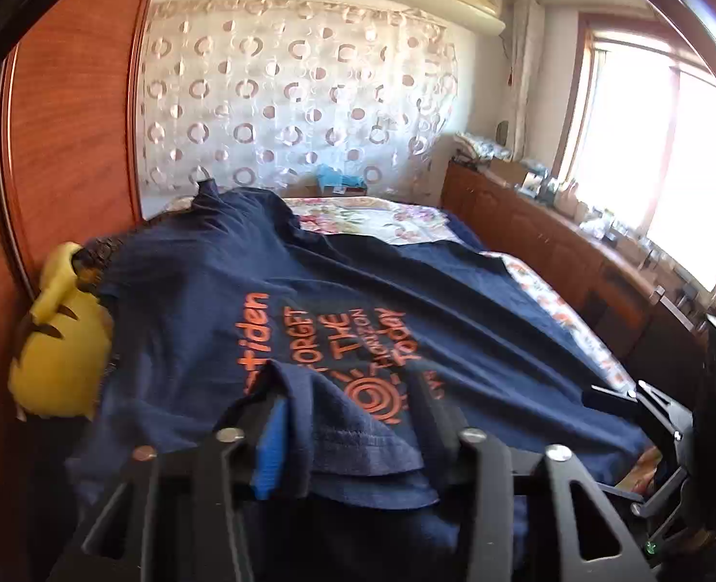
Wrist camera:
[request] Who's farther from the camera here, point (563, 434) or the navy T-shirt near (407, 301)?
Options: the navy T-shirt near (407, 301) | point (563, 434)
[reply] the navy T-shirt near (407, 301)
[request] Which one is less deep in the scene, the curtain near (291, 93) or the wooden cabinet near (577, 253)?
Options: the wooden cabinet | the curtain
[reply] the wooden cabinet
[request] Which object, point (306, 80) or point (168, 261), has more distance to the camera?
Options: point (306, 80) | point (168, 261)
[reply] point (306, 80)
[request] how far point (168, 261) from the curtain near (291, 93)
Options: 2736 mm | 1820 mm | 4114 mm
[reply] 1820 mm
